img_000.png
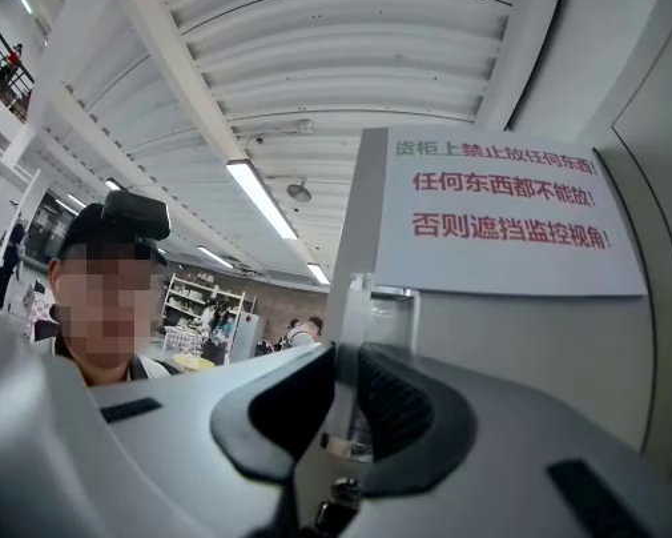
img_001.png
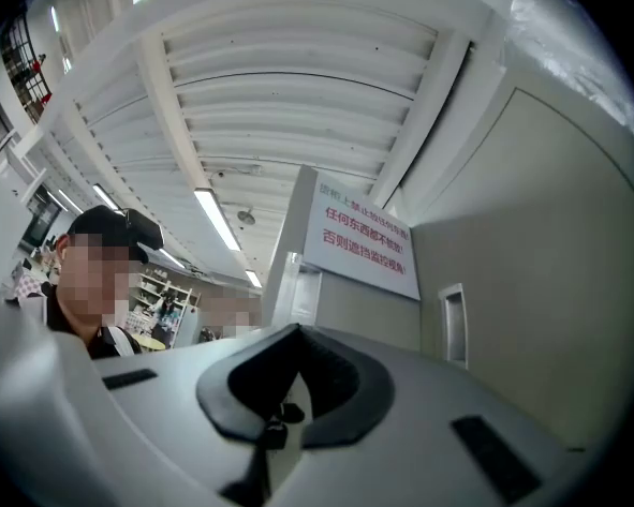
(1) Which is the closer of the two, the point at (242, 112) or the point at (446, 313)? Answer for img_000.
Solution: the point at (446, 313)
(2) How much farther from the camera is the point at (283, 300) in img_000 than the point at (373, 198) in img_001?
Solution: 142.2 inches
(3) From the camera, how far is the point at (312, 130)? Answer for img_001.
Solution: 41.9 inches
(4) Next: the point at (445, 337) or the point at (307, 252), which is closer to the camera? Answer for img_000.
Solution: the point at (445, 337)
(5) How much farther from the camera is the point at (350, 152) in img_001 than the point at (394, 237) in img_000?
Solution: 42.6 inches
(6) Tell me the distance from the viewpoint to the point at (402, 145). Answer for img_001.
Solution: 37.4 inches
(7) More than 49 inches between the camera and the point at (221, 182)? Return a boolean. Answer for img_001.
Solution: true
